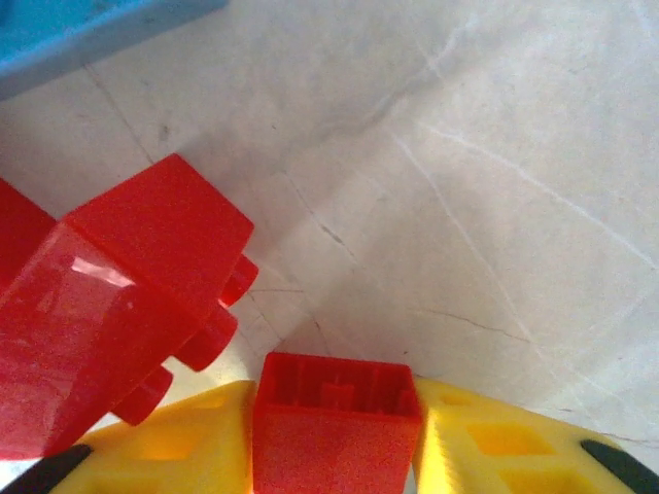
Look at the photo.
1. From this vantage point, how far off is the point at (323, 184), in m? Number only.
0.071
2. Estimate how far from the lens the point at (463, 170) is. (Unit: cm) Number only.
6.9
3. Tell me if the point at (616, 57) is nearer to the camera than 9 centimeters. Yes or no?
Yes.
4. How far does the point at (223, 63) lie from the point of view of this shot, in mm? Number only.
63
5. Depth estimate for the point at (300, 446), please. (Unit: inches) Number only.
3.0
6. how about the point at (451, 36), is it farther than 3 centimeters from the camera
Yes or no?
Yes.
